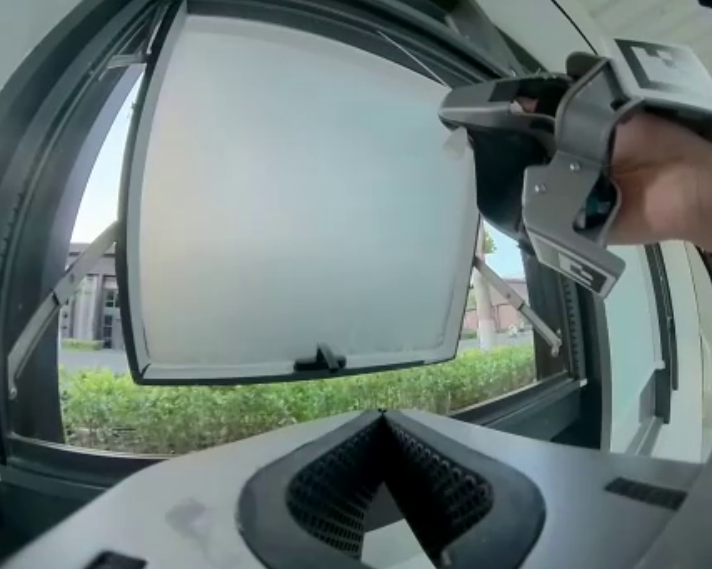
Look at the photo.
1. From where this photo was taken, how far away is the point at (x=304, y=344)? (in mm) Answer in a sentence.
The z-distance from the camera to the point at (x=304, y=344) is 555 mm.
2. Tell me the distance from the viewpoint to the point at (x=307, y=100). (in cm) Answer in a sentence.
Seen from the camera, the point at (x=307, y=100) lies at a depth of 45.9 cm.
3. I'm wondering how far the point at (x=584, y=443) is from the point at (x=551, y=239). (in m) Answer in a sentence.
The actual distance between the point at (x=551, y=239) and the point at (x=584, y=443) is close to 0.570 m.
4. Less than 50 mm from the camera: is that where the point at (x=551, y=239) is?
No.
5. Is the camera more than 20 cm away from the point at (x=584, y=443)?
Yes.
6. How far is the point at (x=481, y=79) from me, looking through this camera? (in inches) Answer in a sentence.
From the viewpoint of this photo, the point at (x=481, y=79) is 19.6 in away.
